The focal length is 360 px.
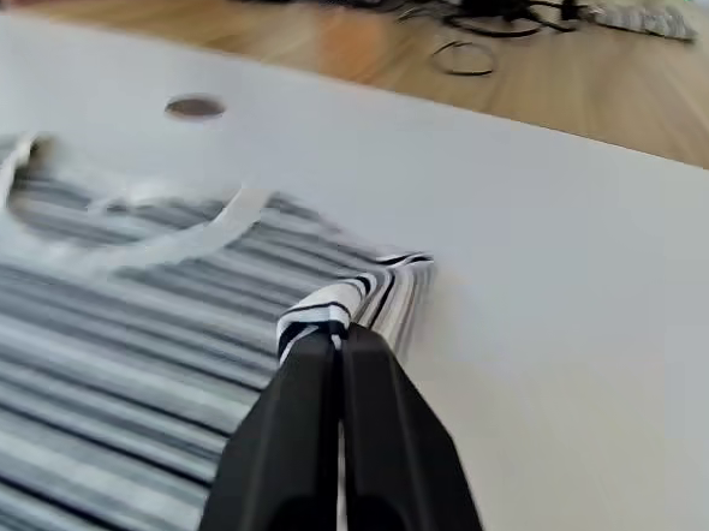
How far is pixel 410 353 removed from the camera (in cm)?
15.4

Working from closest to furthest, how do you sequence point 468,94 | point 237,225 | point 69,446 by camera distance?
point 69,446
point 237,225
point 468,94

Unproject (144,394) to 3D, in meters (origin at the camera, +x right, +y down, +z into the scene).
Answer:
(-0.073, 0.045, 0.124)

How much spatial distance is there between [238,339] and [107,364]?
46 millimetres

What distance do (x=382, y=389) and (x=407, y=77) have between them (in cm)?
44.3

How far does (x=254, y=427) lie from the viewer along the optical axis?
0.206 feet

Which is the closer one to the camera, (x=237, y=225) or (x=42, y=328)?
(x=42, y=328)

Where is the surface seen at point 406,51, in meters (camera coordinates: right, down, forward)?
(0.068, -0.279, 0.498)

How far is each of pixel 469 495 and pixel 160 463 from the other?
0.329ft

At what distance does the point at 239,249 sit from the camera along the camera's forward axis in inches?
7.34

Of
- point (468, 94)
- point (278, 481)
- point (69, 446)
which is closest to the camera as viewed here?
point (278, 481)

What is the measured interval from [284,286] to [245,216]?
0.192ft

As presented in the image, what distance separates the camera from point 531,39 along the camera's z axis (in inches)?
22.44

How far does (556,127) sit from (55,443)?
1.414 ft

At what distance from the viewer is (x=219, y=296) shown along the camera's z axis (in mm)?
161

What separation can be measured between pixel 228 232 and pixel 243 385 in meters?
0.093

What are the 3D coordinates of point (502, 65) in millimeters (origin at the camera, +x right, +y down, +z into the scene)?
(190, -255, 487)

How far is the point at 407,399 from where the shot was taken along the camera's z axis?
0.066 meters

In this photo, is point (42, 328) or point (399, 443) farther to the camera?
point (42, 328)

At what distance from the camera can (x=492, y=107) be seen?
39.8 cm

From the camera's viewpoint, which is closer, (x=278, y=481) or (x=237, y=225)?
(x=278, y=481)

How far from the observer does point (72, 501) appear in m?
0.101

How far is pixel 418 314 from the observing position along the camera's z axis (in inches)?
6.63
